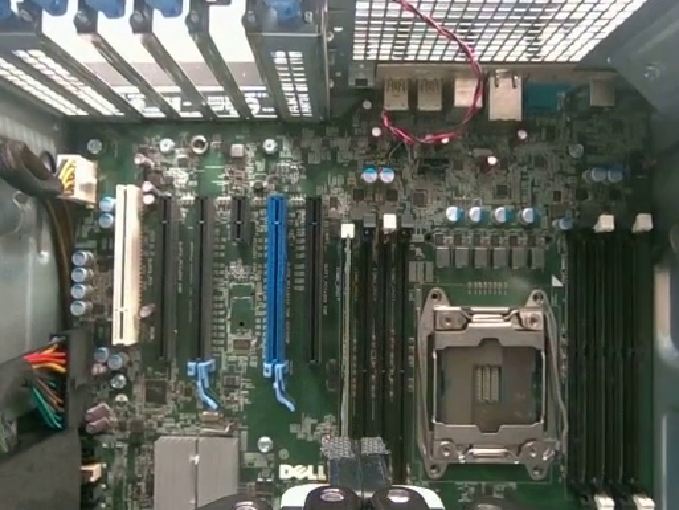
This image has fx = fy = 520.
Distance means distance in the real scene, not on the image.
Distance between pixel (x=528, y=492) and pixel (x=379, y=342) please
117 millimeters.
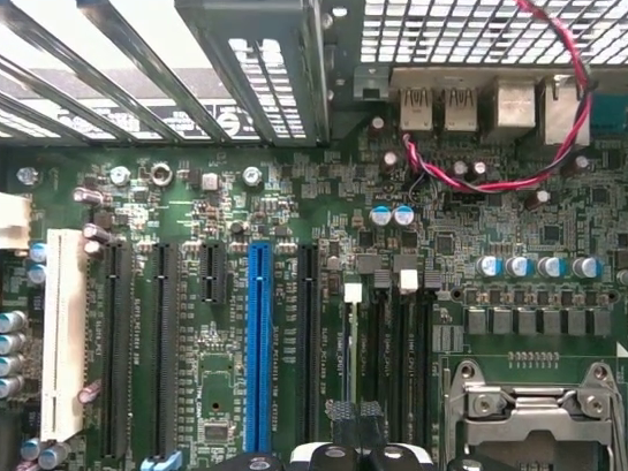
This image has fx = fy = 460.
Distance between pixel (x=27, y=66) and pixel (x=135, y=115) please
44 millimeters.
